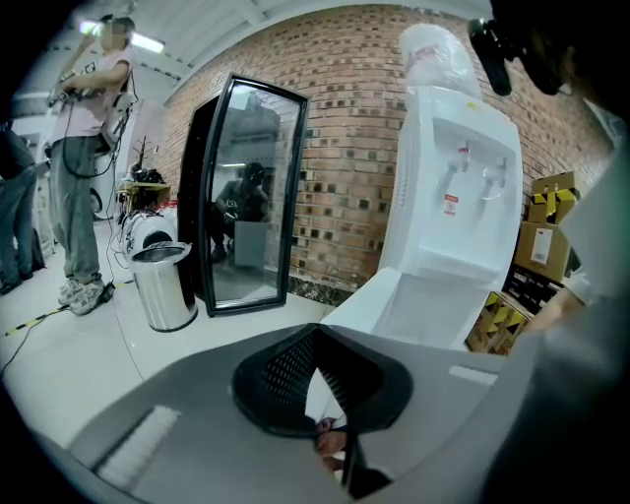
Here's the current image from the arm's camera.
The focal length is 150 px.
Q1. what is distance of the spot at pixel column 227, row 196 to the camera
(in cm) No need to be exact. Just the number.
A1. 50

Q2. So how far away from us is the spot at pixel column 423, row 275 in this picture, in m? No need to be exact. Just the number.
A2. 0.27

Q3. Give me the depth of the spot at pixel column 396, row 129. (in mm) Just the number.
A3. 531

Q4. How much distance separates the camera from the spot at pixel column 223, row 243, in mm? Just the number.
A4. 546

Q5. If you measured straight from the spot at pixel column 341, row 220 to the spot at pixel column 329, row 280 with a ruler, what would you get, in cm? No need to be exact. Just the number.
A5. 33

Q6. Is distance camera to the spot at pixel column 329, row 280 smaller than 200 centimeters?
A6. Yes

